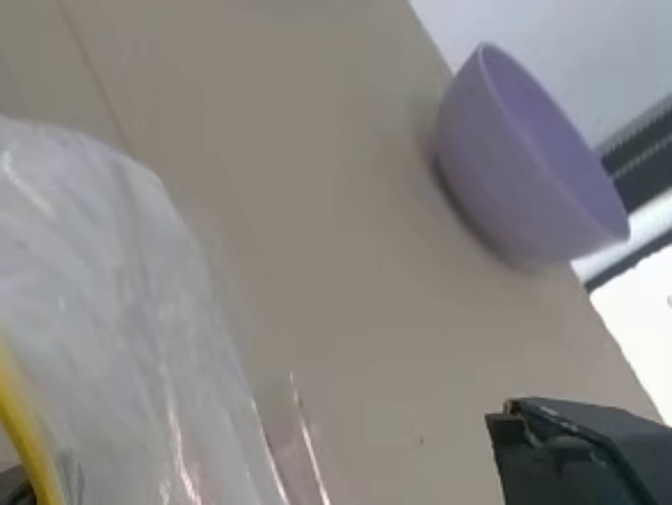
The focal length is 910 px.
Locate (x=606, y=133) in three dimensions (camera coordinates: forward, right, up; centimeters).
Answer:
(77.7, 21.3, 9.2)

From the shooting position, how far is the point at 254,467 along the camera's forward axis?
21.5cm

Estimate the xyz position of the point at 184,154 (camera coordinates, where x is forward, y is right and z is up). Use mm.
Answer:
(271, -45, 29)

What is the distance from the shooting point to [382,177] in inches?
15.79

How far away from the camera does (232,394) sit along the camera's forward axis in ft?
0.731

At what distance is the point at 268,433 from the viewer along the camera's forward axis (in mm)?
228

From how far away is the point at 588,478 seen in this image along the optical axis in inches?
3.06

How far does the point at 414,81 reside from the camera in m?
0.508

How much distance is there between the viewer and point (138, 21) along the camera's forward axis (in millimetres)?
298

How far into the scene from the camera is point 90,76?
0.834 ft

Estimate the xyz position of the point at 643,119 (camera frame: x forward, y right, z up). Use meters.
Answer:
(0.769, 0.238, 0.101)

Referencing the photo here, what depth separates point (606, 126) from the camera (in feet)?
2.550
